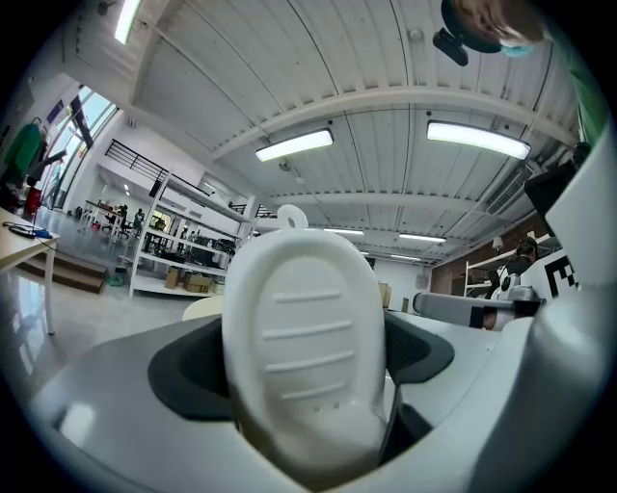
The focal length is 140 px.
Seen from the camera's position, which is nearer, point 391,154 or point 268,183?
point 391,154

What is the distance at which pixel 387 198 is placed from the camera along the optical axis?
2.548 meters

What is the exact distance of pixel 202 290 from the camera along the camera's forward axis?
7.398 ft

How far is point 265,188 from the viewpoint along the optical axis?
3.654 metres

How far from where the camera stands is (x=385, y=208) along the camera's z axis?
3159mm

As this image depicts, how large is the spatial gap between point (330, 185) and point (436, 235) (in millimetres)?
3623

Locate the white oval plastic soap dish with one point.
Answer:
(303, 337)

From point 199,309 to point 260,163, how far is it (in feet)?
9.374

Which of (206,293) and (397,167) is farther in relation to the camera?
(206,293)

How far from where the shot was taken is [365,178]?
239.8 cm

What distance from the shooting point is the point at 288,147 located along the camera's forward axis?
1.668 m

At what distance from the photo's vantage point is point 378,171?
2144mm

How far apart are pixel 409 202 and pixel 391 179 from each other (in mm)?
611

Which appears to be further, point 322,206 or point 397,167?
point 322,206

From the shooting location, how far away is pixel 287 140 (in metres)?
1.564

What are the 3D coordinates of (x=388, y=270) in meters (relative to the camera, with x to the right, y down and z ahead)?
(3.587, 1.190, 5.844)

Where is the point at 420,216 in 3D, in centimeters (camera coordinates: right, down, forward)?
(275.0, -65.5, 293.6)

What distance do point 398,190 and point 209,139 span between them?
369.4cm
